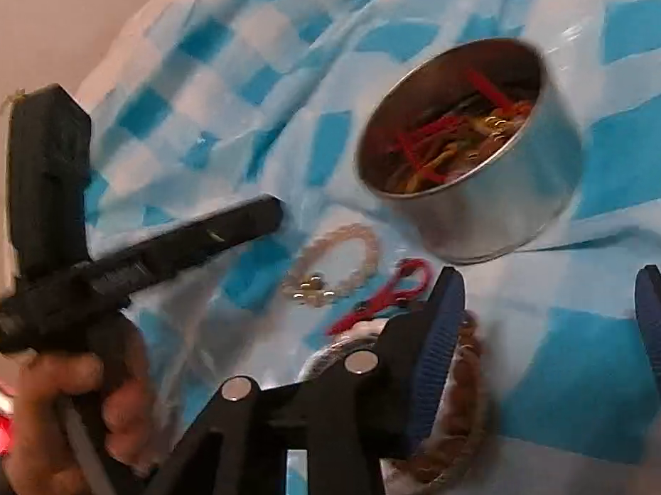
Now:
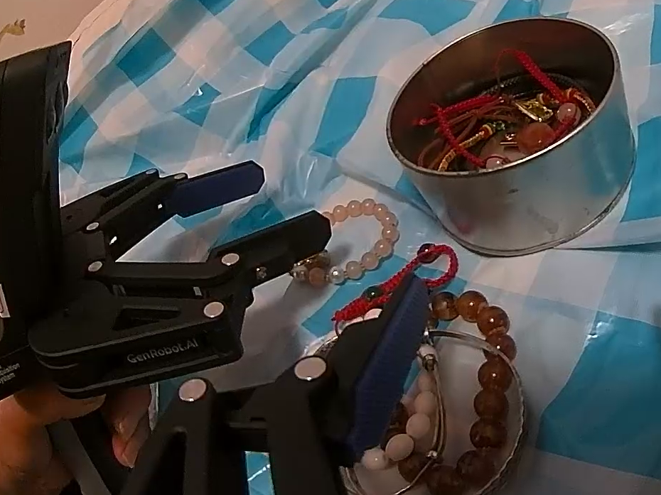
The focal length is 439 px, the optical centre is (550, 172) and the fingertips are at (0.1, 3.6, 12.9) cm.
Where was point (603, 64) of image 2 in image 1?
[538, 77]
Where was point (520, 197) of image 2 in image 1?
[472, 209]
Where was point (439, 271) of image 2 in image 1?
[416, 282]
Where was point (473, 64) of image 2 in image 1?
[433, 89]
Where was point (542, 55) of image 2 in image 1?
[496, 72]
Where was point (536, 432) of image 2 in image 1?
[498, 419]
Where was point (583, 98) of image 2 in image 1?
[528, 110]
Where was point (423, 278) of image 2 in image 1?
[401, 290]
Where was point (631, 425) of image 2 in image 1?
[580, 409]
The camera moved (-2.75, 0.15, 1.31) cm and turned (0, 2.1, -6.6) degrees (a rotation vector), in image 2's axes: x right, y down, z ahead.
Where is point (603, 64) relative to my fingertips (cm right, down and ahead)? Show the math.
In image 1: (538, 77)
Lens distortion: small
With the camera's turn undone = (538, 77) rotated by (0, -2.1, 6.6) degrees = (533, 75)
Shift in x = 533 - 603 = -70 px
Pixels from centre = 533 - 550 = -17 px
Depth = (focal length × move right - pixels from centre × move ahead) / shift = (439 × (-2.75) - (-17) × 1.31) / (-70) = (-1207.25 - (-22.27)) / (-70) = -1184.98 / (-70) = 16.9 cm
Right of the camera = (x - centre x) × depth / focal length = (603 - 550) × 16.9 / 439 = 2.0 cm
Down from the camera = (y - centre y) × depth / focal length = (64 - 172) × 16.9 / 439 = -4.2 cm
From the fingertips = (right, down, depth) - fingertips = (2.0, -4.2, 16.9) - (0.1, 3.6, 12.9) = (1.9, -7.8, 4.0) cm
Between the fingers? no
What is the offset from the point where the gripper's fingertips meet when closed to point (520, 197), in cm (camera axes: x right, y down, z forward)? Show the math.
In image 1: (472, 209)
Lens distortion: small
With the camera's turn undone = (472, 209) rotated by (0, -2.1, 6.6) degrees = (452, 199)
Shift in x = 452 - 520 = -68 px
Pixels from centre = 452 - 550 = -98 px
Depth = (focal length × move right - pixels from centre × move ahead) / shift = (439 × (-2.75) - (-98) × 1.31) / (-68) = (-1207.25 - (-128.38)) / (-68) = -1078.87 / (-68) = 15.9 cm
Right of the camera = (x - centre x) × depth / focal length = (520 - 550) × 15.9 / 439 = -1.1 cm
Down from the camera = (y - centre y) × depth / focal length = (197 - 172) × 15.9 / 439 = 0.9 cm
From the fingertips = (right, down, depth) - fingertips = (-1.1, 0.9, 15.9) - (0.1, 3.6, 12.9) = (-1.2, -2.7, 3.0) cm
Between the fingers? no
